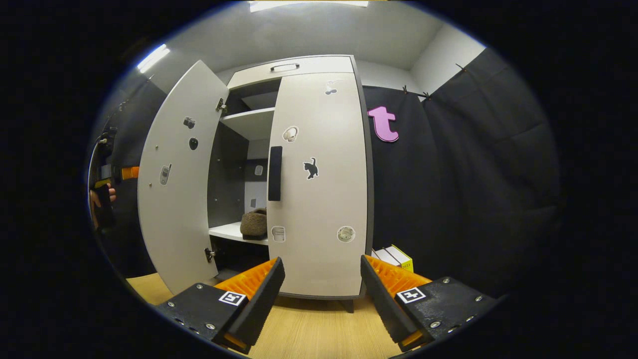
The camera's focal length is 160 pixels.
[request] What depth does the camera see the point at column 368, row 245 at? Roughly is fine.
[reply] 14 inches.
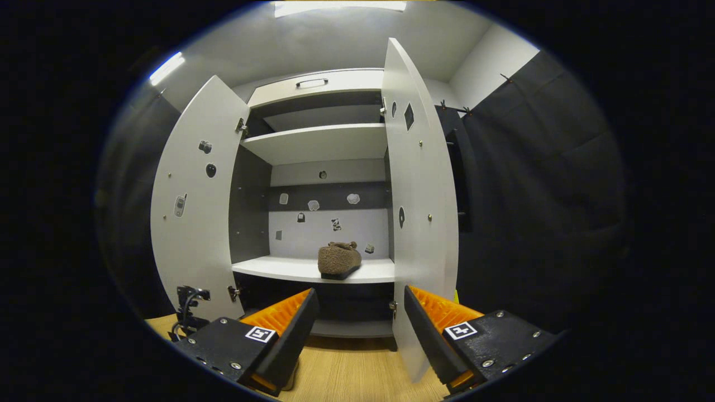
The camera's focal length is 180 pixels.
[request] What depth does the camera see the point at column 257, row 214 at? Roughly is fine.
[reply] 23 inches.
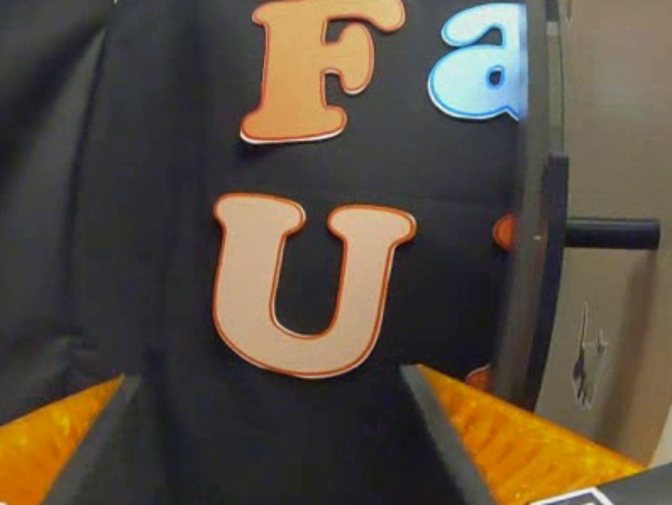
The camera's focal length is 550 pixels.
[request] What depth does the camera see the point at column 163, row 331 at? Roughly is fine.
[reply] 36 inches.
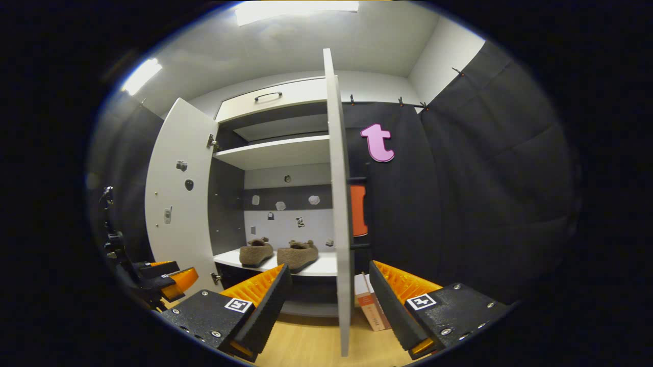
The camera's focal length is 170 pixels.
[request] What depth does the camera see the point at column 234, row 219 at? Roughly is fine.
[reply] 25 inches.
